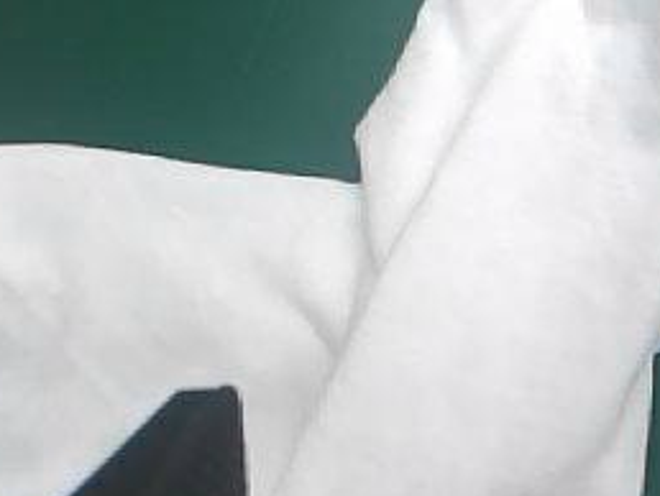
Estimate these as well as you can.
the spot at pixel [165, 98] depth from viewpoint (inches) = 13.6
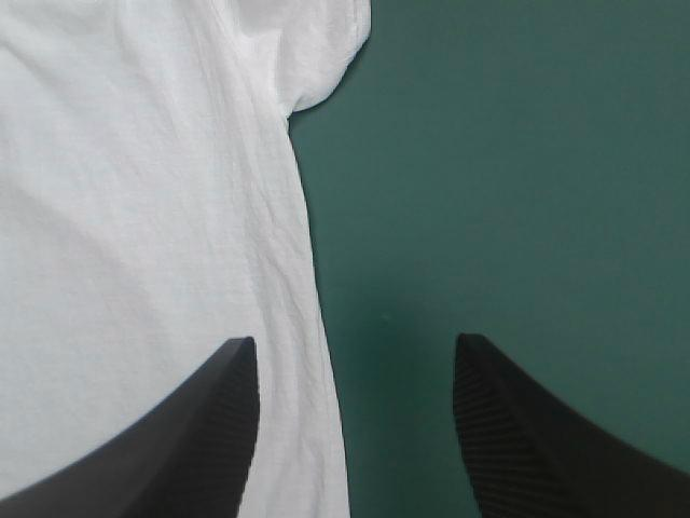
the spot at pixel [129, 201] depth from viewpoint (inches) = 12.6
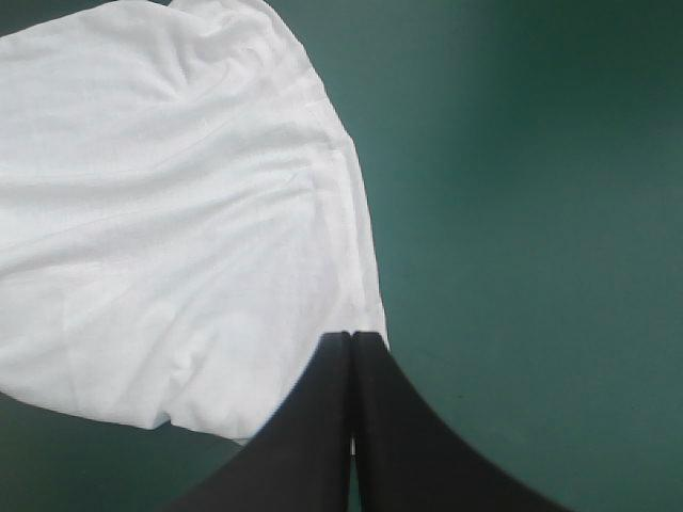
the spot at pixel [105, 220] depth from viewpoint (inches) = 14.2
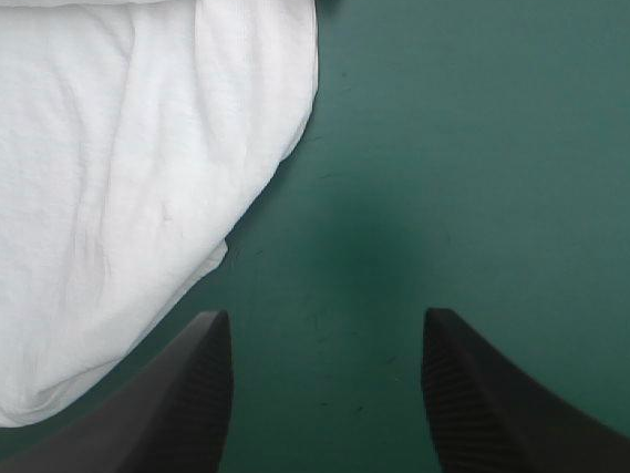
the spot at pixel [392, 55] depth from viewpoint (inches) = 11.3
